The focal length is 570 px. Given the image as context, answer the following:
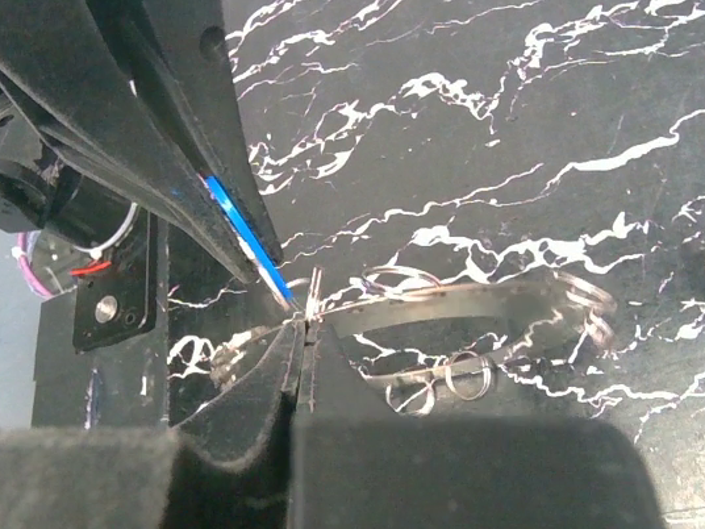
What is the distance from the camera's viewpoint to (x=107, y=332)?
0.392m

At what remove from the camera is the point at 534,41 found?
13.30 inches

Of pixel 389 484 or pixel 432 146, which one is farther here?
pixel 432 146

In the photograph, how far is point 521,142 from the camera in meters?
0.315

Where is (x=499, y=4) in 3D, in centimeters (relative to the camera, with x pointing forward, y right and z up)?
(35.9, 9.2, 16.3)

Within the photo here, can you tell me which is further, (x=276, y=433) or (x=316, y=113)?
(x=316, y=113)

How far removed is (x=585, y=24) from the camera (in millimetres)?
327

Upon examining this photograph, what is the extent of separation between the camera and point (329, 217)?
0.352m

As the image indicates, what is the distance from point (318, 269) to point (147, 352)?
0.134 metres

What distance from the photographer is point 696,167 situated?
271 mm

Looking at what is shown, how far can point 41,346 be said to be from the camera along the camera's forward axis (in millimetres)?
421

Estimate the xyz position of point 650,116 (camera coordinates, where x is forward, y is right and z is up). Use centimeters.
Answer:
(29.0, 15.0, 7.4)

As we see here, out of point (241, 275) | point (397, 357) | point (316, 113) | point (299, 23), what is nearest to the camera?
point (241, 275)

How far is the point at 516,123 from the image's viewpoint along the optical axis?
0.322m

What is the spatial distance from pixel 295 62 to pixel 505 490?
0.426 m

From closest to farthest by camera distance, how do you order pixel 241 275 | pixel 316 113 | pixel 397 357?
pixel 241 275 < pixel 397 357 < pixel 316 113

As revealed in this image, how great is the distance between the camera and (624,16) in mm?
318

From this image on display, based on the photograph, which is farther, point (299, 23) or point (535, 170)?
point (299, 23)

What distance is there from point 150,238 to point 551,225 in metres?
0.275

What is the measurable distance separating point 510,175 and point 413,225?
59 millimetres

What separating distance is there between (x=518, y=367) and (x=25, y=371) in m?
0.358

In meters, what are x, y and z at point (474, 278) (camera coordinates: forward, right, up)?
(0.297, 0.063, -0.007)

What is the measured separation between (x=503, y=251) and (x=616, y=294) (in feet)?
0.188
